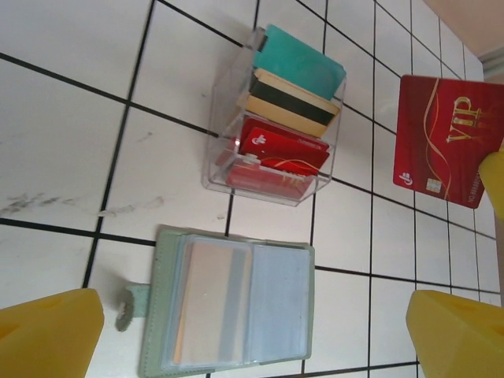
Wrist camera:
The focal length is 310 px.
1. Across and up/down, how far is the red card located at (450, 120) from where the TCP is pointing? (in inches)
Right by 4.2 inches and up by 1.3 inches.
2. tcp to the red card located at (450, 120) along the approach axis, how far
(in inches)
3.9 inches.
